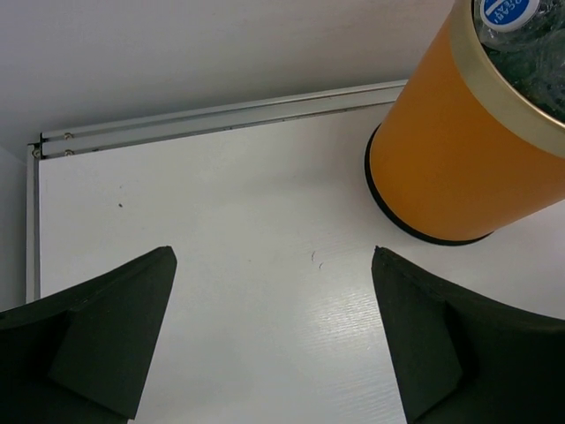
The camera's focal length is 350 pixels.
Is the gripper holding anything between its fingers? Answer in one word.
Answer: No
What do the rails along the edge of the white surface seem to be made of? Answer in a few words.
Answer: Silvery metal, probably aluminium
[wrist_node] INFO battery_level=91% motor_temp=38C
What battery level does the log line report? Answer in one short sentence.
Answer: The log line reports a battery level of 91%.
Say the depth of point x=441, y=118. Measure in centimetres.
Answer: 33.9
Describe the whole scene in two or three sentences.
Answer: A white surface with a few small dark marks is bordered by metal rails along the back and left. An orange round container with a tan rim stands at the upper right, with clear plastic items inside it. Two dark gripper fingers reach in from the bottom corners.
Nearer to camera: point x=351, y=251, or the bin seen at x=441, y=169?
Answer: bin seen at x=441, y=169
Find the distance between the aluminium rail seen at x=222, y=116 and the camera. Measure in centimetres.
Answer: 54.9
